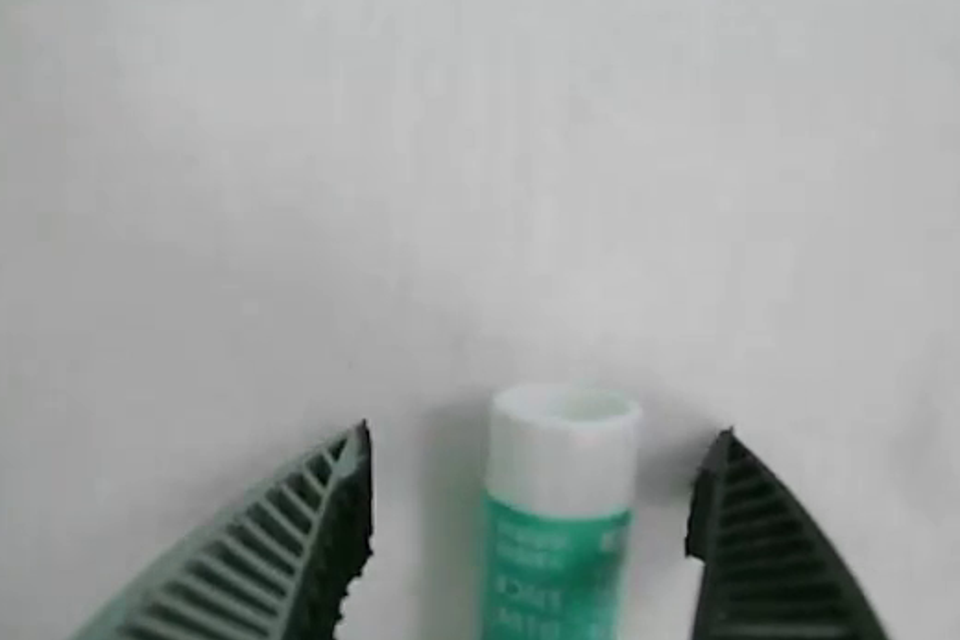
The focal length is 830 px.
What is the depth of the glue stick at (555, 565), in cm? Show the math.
True size ≈ 2.0 cm
Opposite edges: (482, 561), (621, 570)
Size in the image = √((621 − 482)² + (570 − 561)²) = 139 px
Distance = focal length × true size ÷ size in the image = 830 × 2.0 ÷ 139 = 11.9 cm
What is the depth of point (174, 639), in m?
0.089
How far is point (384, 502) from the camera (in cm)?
14.0
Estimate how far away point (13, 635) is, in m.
0.151
